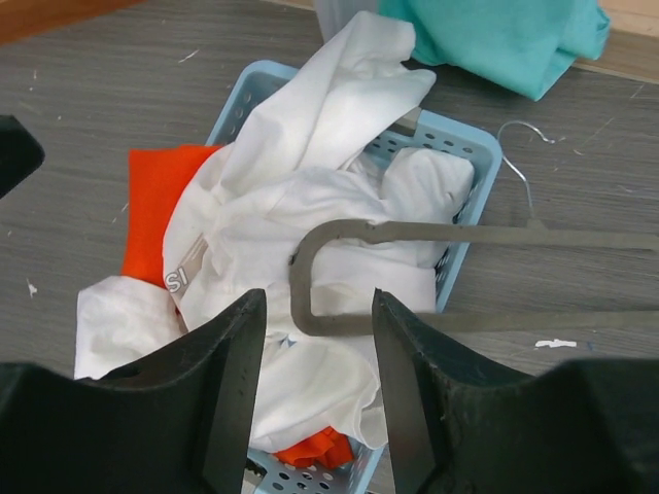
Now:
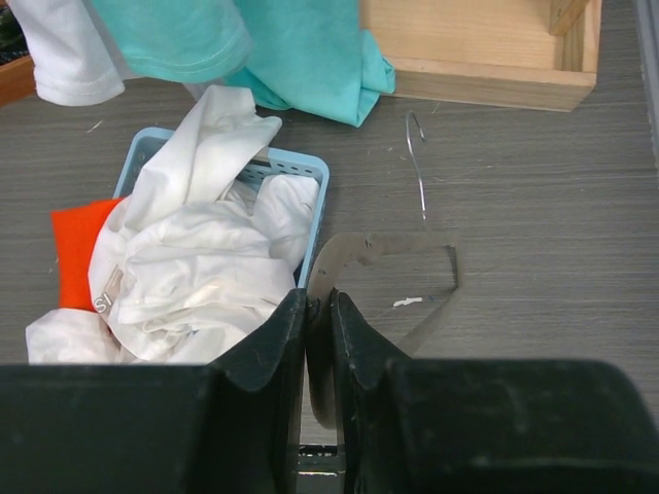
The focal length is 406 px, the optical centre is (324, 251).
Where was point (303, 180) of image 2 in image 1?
[454, 161]
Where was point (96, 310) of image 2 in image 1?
[167, 287]
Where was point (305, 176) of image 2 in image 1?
[458, 156]
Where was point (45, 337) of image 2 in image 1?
[101, 310]
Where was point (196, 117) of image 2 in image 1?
[334, 53]
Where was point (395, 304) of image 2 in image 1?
[539, 343]
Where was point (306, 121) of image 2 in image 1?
[452, 86]
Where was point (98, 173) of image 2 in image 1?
[185, 113]
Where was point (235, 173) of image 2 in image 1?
[371, 137]
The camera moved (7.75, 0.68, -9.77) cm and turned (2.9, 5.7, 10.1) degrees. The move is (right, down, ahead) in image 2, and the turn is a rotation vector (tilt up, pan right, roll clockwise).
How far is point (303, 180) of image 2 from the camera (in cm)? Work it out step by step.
Same point in image 1: (454, 161)
Lens distortion: small
With the camera's turn undone = (454, 161) rotated by (-2.9, -5.7, -10.1) degrees = (395, 167)
Disparity in x = 395 − 303 = 92 px
Pixels from centre = 395 − 324 = 71 px
Depth = (focal length × move right − pixels from centre × move ahead) / disparity = (406 × 7.75 − 71 × (-9.77)) / 92 = (3146.5 − (-693.67)) / 92 = 3840.17 / 92 = 41.7 cm
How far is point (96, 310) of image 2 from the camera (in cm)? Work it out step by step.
Same point in image 1: (167, 287)
Lens distortion: small
With the camera's turn undone = (167, 287) rotated by (-2.9, -5.7, -10.1) degrees = (129, 342)
Disparity in x = 129 − 96 = 33 px
Pixels from centre = 129 − 324 = -195 px
Depth = (focal length × move right − pixels from centre × move ahead) / disparity = (406 × 7.75 − (-195) × (-9.77)) / 33 = (3146.5 − 1905.15) / 33 = 1241.35 / 33 = 37.6 cm
